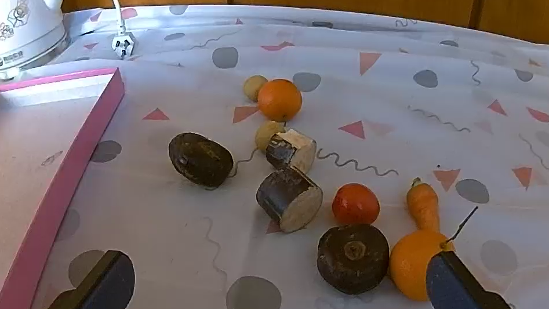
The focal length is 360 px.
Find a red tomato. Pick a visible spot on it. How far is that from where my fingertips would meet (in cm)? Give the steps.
Where the fingertips would meet: pixel (282, 243), depth ≈ 12.9 cm
Red tomato: pixel (356, 203), depth ≈ 21.9 cm
Forward = object depth − fingertip depth = 21.9 − 12.9 = 9.0 cm
Right of the fingertips ≈ 4.7 cm
Down from the fingertips ≈ 0.0 cm
Distance = √(forward² + right² + down²) = √(9.0² + 4.7² + 0.0²) = 10.2 cm
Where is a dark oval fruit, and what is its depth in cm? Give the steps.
Position in the image: (198, 159)
Edges: (169, 144), (228, 174)
Size in the image = √((228 − 169)² + (174 − 144)²) = 66 px
True size ≈ 4.7 cm
Depth = focal length × true size ÷ size in the image = 360 × 4.7 ÷ 66 = 25.6 cm
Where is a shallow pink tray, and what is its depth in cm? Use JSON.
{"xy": [14, 162], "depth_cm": 26.5}
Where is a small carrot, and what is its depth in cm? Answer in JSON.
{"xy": [420, 198], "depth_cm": 22.8}
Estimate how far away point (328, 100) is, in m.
0.353
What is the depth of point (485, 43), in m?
0.467
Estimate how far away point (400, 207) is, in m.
0.242
